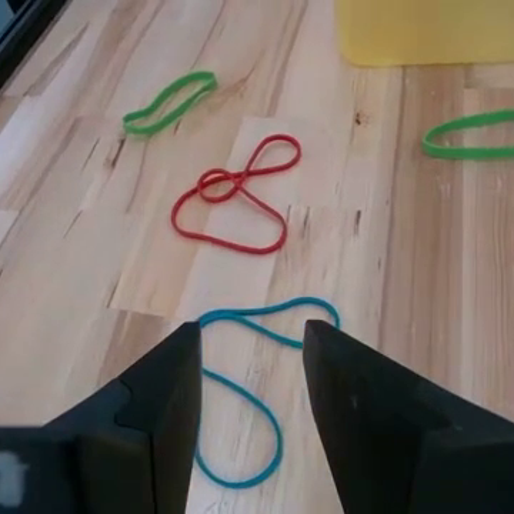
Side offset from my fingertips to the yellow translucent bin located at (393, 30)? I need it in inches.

It's 3.8 in to the right.

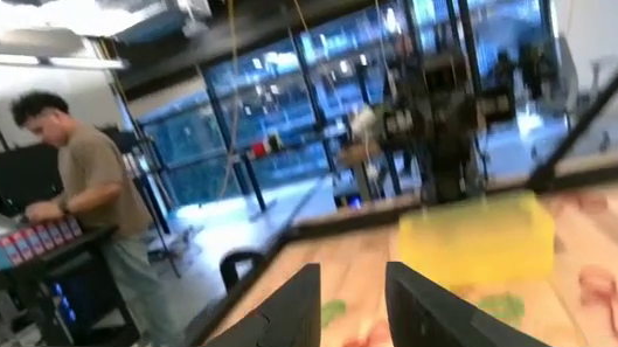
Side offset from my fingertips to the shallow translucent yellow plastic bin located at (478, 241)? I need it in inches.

It's 7.0 in to the right.

